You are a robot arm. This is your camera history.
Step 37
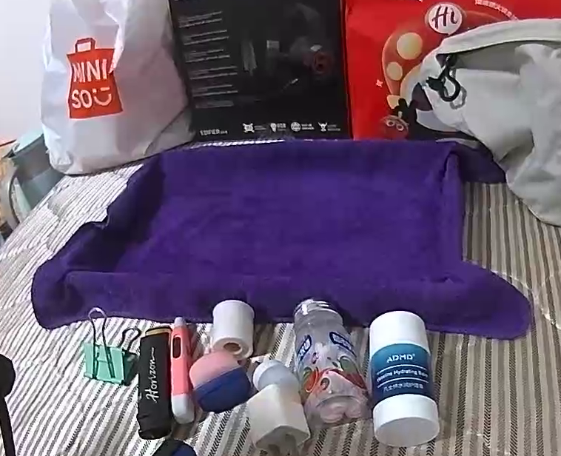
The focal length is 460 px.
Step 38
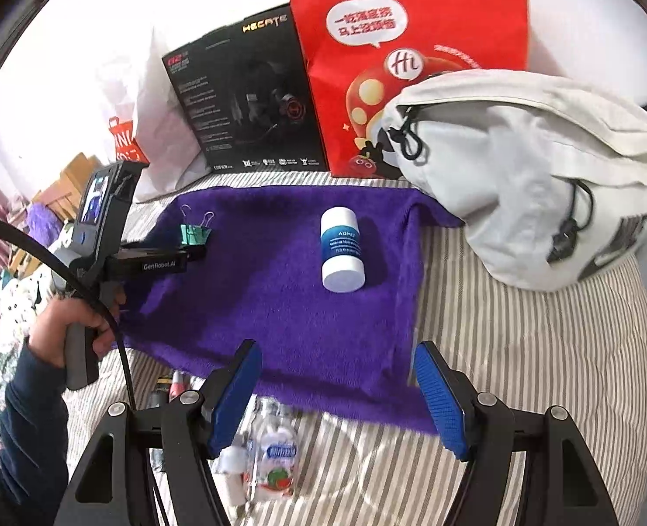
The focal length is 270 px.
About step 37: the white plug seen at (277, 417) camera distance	22.7 cm
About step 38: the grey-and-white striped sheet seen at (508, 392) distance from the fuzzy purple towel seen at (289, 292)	21.3 cm
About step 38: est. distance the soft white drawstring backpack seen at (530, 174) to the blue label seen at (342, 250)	15.6 cm
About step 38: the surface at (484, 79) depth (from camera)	11.7 cm
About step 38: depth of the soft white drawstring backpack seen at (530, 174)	12.6 cm
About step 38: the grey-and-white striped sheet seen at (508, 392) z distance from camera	15.7 cm
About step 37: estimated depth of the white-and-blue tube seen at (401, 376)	22.5 cm
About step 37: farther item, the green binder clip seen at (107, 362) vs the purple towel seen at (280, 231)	the purple towel
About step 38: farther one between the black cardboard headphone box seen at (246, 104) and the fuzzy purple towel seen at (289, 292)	the black cardboard headphone box
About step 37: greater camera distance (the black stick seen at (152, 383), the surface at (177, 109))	the surface at (177, 109)
